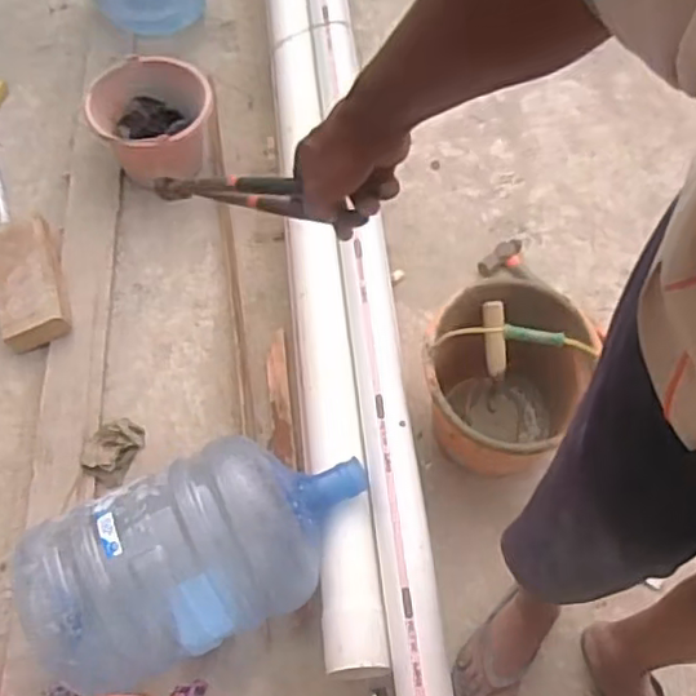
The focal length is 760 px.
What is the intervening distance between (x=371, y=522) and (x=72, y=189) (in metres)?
0.993

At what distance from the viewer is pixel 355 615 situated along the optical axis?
1017mm

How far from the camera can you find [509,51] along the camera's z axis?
438 millimetres

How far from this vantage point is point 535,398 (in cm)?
143.6

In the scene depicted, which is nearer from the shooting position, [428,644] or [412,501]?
[428,644]

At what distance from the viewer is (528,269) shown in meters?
1.615

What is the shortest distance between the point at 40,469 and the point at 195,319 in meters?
0.409

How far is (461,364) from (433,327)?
0.173 meters

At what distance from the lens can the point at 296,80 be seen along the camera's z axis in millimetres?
1698

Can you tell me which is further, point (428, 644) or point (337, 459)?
point (337, 459)

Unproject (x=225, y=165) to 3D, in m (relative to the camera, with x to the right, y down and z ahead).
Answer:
(-0.271, -0.386, 1.754)

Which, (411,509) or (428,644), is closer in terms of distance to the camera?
(428,644)

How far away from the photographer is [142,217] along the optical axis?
1.668 metres

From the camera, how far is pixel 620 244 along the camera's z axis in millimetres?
1691

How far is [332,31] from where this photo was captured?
1.702m

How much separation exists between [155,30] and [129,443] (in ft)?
3.654

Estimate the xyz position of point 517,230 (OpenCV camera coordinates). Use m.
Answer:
(0.369, -0.241, 1.708)

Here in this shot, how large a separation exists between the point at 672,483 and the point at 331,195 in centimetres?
34.0

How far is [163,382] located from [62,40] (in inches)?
39.58

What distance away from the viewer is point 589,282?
162.0cm

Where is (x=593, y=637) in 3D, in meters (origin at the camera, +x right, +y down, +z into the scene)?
(0.383, 0.455, 1.127)
